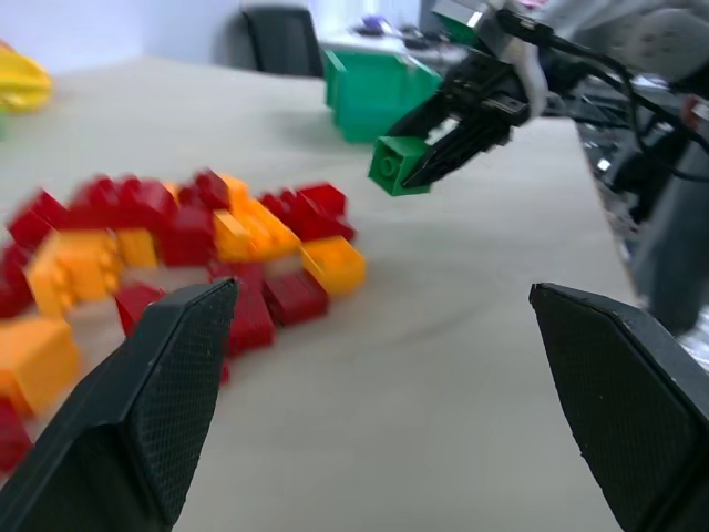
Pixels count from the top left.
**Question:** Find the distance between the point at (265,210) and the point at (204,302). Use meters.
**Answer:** approx 0.236 m

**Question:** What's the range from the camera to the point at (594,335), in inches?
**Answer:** The depth is 3.0 in.

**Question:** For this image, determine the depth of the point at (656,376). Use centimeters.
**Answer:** Its depth is about 6.3 cm.

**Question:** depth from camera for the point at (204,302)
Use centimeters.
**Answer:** Approximately 8.1 cm.

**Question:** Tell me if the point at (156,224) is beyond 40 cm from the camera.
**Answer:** no

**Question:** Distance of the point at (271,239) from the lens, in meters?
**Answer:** The depth is 0.286 m.

